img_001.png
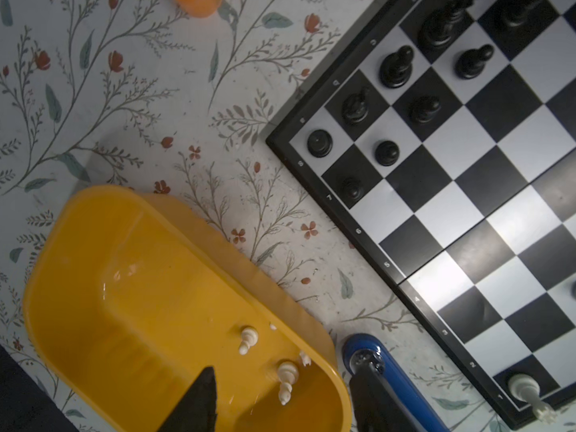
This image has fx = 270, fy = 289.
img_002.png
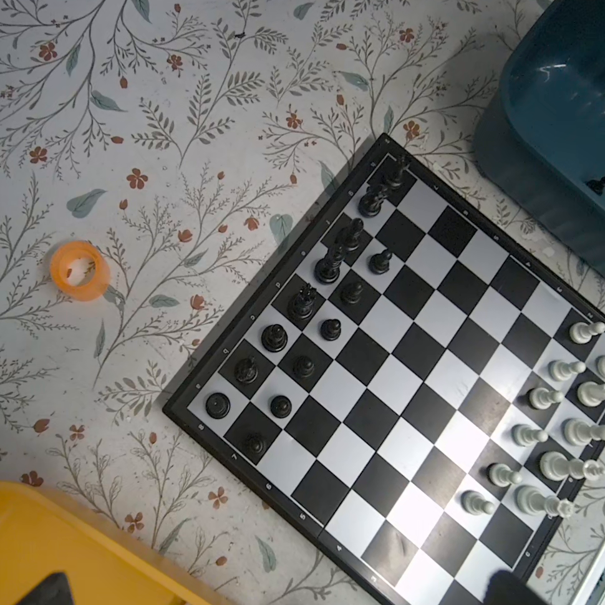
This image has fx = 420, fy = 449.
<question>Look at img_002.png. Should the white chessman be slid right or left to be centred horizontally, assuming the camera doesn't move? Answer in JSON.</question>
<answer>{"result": "left"}</answer>
